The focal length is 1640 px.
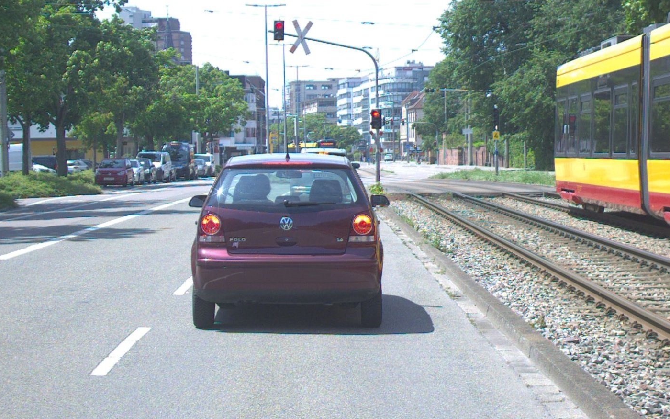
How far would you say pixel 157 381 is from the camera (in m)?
11.0

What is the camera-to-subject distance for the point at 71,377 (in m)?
11.0

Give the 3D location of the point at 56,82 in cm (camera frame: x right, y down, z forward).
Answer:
(-1195, -540, 7029)

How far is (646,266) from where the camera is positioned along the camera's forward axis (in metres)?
21.5

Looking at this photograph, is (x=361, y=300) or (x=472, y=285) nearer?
(x=361, y=300)

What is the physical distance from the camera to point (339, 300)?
13.2 meters

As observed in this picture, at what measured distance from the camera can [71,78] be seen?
235 feet

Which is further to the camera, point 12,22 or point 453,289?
point 12,22

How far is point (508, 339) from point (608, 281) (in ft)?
20.6

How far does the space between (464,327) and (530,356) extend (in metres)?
1.88

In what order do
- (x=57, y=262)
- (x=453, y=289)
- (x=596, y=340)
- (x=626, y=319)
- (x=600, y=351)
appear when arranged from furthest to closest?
(x=57, y=262) > (x=453, y=289) > (x=626, y=319) > (x=596, y=340) > (x=600, y=351)

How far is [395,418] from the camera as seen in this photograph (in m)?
9.44

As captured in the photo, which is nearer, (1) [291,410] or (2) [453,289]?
(1) [291,410]

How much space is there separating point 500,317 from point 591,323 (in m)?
1.04

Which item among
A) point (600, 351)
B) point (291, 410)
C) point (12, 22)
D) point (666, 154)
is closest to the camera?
point (291, 410)

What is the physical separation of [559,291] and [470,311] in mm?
2425

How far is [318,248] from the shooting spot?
13.1 m

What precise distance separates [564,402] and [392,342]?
3.07m

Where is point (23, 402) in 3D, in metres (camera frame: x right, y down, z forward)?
(-1.87, 1.15, 9.89)

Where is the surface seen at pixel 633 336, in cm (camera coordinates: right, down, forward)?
(242, 103, 1333)

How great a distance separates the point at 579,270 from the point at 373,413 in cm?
1184

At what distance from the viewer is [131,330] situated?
1378 cm

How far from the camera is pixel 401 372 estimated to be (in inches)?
442
